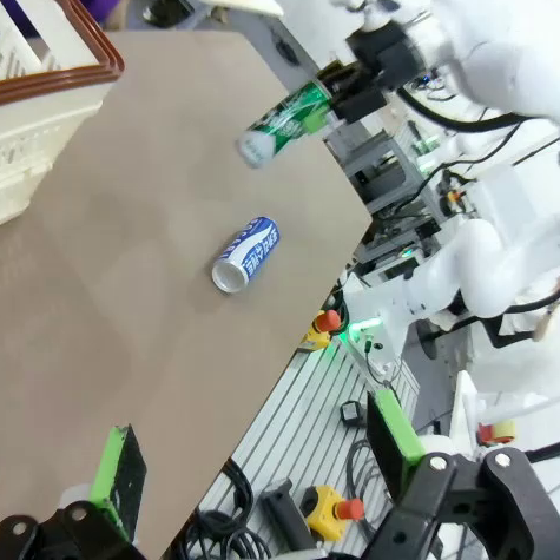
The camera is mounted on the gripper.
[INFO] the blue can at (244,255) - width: 5.0 cm
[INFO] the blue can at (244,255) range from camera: 53.8 cm
